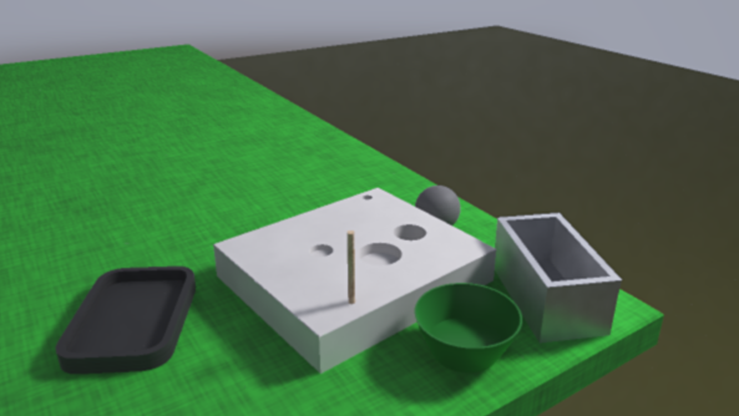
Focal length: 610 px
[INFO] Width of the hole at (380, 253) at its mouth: 3cm
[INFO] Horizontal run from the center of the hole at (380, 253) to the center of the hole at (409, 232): 4cm
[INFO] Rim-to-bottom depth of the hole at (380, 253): 1cm
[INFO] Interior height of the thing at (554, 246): 4cm
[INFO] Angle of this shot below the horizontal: 27°
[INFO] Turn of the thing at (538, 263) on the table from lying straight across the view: 82°
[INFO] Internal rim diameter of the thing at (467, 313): 6cm
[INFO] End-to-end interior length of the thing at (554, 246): 8cm
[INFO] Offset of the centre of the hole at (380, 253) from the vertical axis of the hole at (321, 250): 4cm
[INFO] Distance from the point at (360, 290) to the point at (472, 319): 8cm
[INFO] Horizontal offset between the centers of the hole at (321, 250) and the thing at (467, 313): 12cm
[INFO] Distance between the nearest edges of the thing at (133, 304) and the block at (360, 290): 2cm
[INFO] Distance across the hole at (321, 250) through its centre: 2cm
